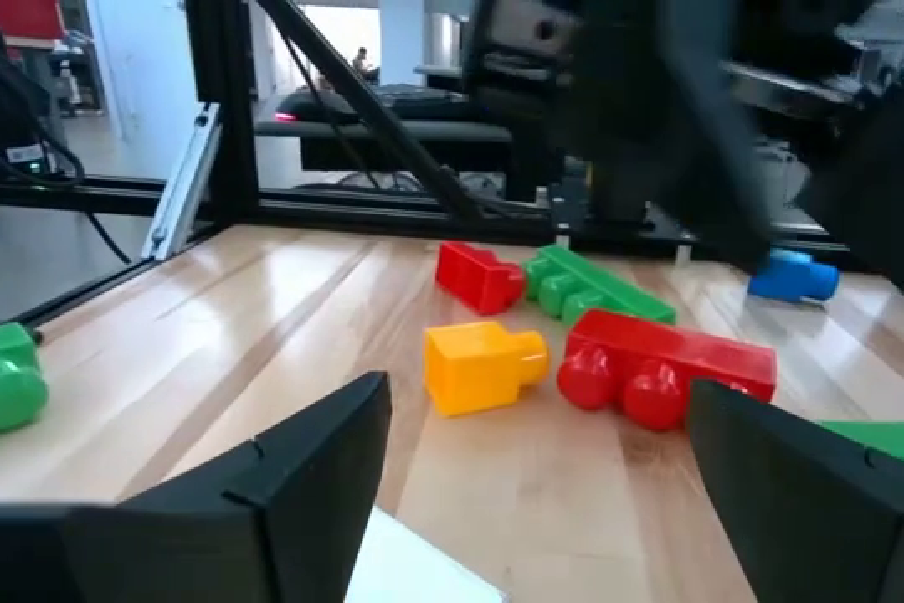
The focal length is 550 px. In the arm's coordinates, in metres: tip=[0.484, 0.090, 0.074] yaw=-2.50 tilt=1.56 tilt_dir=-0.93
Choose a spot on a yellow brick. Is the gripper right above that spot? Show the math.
Yellow brick: pixel (481, 364)
Spot straight below the gripper: below the image
Offset right in the image ≈ -0.012 m
Offset up in the image ≈ 0.125 m
Image right, in the arm's axes = (cos(yaw), sin(yaw)) = (cos(-2.50), sin(-2.50)) = (-0.801, -0.598)
Image up, in the arm's axes = (-sin(yaw), cos(yaw)) = (0.598, -0.801)
Move = offset right * image right + offset up * image up = -0.012 * (-0.801, -0.598) + 0.125 * (0.598, -0.801) = (0.084, -0.093) m
New position = tip + move = (0.484, 0.090) + (0.084, -0.093) = (0.568, -0.003) m
Distance to move = sqrt(0.084^2 + (-0.093)^2) = 0.125 m
Lined up (within 0.02 m)? 0.125 >= 0.02, so no
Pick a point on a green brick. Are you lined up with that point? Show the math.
Green brick: pixel (598, 288)
Spot straight below the gripper: below the image
Offset right in the image ≈ 0.055 m
Offset up in the image ≈ 0.216 m
Image right, in the arm's axes = (cos(yaw), sin(yaw)) = (cos(-2.50), sin(-2.50)) = (-0.801, -0.598)
Image up, in the arm's axes = (-sin(yaw), cos(yaw)) = (0.598, -0.801)
Move = offset right * image right + offset up * image up = 0.055 * (-0.801, -0.598) + 0.216 * (0.598, -0.801) = (0.085, -0.206) m
New position = tip + move = (0.484, 0.090) + (0.085, -0.206) = (0.569, -0.116) m
Distance to move = sqrt(0.085^2 + (-0.206)^2) = 0.223 m
Lined up (within 0.02 m)? 0.223 >= 0.02, so no
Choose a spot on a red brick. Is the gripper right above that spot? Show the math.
Red brick: pixel (670, 364)
Spot straight below the gripper: below the image
Offset right in the image ≈ 0.072 m
Offset up in the image ≈ 0.123 m
Image right, in the arm's axes = (cos(yaw), sin(yaw)) = (cos(-2.50), sin(-2.50)) = (-0.801, -0.598)
Image up, in the arm's axes = (-sin(yaw), cos(yaw)) = (0.598, -0.801)
Move = offset right * image right + offset up * image up = 0.072 * (-0.801, -0.598) + 0.123 * (0.598, -0.801) = (0.016, -0.142) m
New position = tip + move = (0.484, 0.090) + (0.016, -0.142) = (0.500, -0.052) m
Distance to move = sqrt(0.016^2 + (-0.142)^2) = 0.143 m
Lined up (within 0.02 m)? 0.143 >= 0.02, so no
